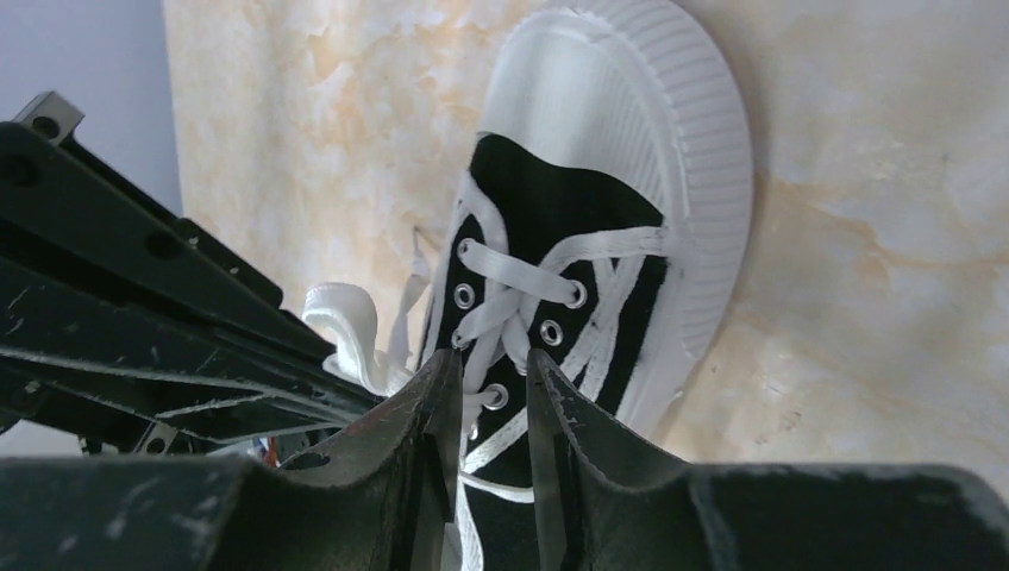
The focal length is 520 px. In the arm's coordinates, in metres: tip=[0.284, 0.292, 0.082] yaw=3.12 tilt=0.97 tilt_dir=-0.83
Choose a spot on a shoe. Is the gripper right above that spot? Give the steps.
Shoe: pixel (600, 225)
Going straight down, the gripper lands at: (620, 315)
Gap right in the image ≈ 0.016 m, after correcting for the viewing angle (in raw pixels, the point is left of the landing spot)
Gap up in the image ≈ 0.038 m
Image right, in the arm's axes = (cos(yaw), sin(yaw)) = (cos(3.12), sin(3.12)) = (-1.000, 0.022)
Image up, in the arm's axes = (-sin(yaw), cos(yaw)) = (-0.022, -1.000)
Move = gap right × image right + gap up × image up = 0.016 × (-1.000, 0.022) + 0.038 × (-0.022, -1.000) = (-0.017, -0.038) m
Goal = tip + move = (0.284, 0.292) + (-0.017, -0.038) = (0.267, 0.254) m
Length of the move = √((-0.017)² + (-0.038)²) = 0.042 m
Lined up (within 0.02 m)? 0.042 ≥ 0.02, so no
